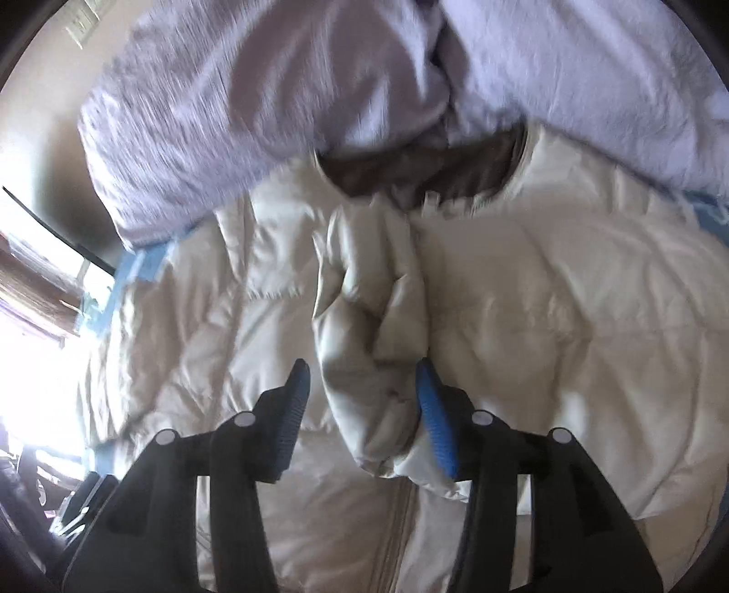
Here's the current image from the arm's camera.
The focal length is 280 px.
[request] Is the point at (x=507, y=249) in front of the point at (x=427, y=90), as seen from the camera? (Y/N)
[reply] Y.
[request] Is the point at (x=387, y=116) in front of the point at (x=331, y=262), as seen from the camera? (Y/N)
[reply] N.
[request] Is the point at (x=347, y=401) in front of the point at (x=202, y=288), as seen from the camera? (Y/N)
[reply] Y.
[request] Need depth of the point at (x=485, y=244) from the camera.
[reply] I'd say 15.0 cm.
